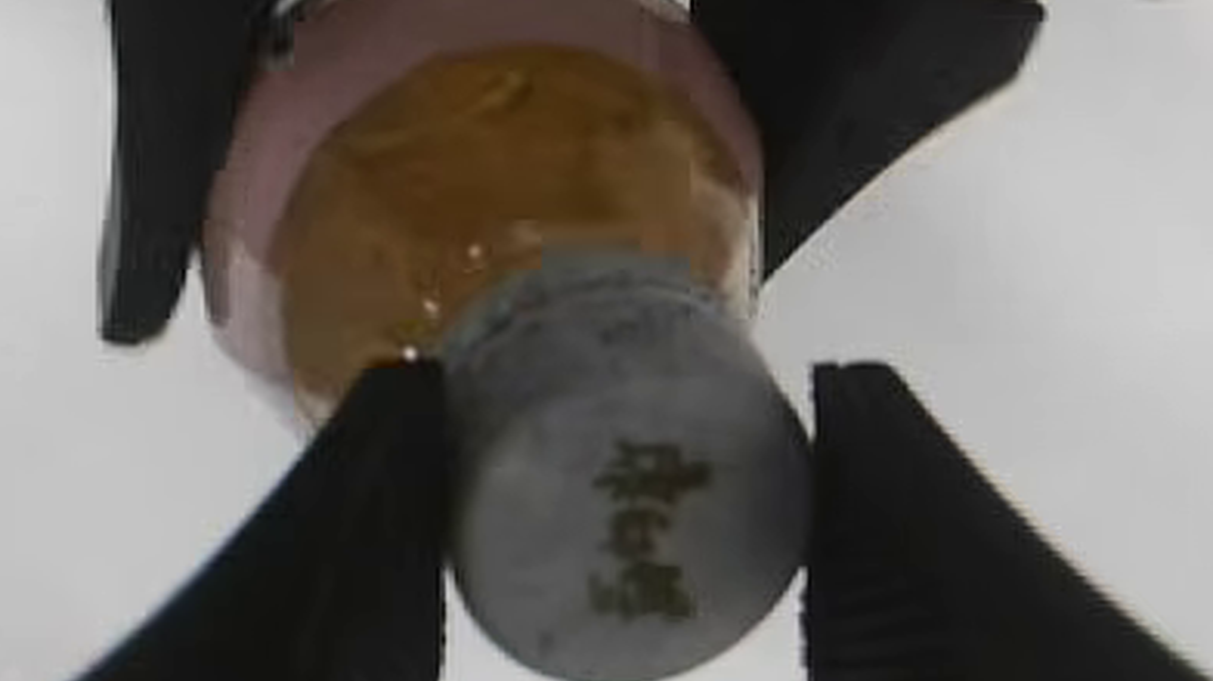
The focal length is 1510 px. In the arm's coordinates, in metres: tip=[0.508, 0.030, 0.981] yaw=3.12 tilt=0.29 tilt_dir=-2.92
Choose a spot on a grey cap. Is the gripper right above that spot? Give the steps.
Grey cap: at (635, 515)
Spot straight below the gripper: (633, 480)
Offset right in the image ≈ -0.003 m
Offset up in the image ≈ 0.005 m (measured in the arm's xy plane; from this camera angle, the point appears below the landing spot)
Image right, in the arm's axes = (cos(yaw), sin(yaw)) = (cos(3.12), sin(3.12)) = (-1.000, 0.022)
Image up, in the arm's axes = (-sin(yaw), cos(yaw)) = (-0.022, -1.000)
Move = offset right * image right + offset up * image up = -0.003 * (-1.000, 0.022) + 0.005 * (-0.022, -1.000) = (0.003, -0.005) m
Goal = tip + move = (0.508, 0.030) + (0.003, -0.005) = (0.511, 0.025) m
Length of the move = sqrt(0.003^2 + (-0.005)^2) = 0.006 m
Lined up (within 0.02 m)? 0.006 < 0.02, so yes
